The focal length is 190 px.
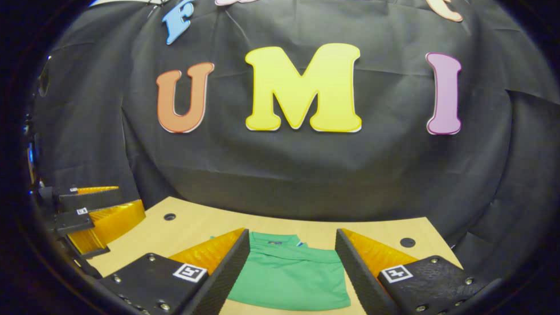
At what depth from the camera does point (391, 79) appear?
41.2 centimetres

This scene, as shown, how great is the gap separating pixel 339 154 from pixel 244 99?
0.345 meters

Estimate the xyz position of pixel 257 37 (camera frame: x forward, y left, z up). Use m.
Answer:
(0.468, 0.081, 0.439)

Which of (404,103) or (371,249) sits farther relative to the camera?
(404,103)

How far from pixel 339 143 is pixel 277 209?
332 mm

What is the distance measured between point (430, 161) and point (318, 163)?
37.8 cm

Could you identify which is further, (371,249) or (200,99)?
(200,99)

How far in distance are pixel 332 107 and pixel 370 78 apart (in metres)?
0.154

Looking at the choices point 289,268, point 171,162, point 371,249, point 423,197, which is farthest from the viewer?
point 171,162

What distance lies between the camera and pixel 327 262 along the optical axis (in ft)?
1.314

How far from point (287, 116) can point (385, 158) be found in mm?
325

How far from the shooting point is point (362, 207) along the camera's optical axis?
1.802 ft

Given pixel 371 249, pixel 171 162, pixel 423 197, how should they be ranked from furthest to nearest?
pixel 171 162, pixel 423 197, pixel 371 249

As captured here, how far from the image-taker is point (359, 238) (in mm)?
115

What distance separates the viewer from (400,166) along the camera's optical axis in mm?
474

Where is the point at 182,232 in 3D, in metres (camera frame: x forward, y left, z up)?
(0.521, 0.343, -0.296)

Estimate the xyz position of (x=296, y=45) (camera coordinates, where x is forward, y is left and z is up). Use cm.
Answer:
(45.6, -4.4, 38.6)

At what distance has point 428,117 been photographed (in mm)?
402

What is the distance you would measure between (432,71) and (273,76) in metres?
0.516

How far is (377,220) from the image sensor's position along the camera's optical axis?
553 millimetres

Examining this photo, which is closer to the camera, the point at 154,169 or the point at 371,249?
the point at 371,249

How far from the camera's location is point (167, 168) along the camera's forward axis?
0.688m

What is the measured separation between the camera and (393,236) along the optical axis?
44.6cm
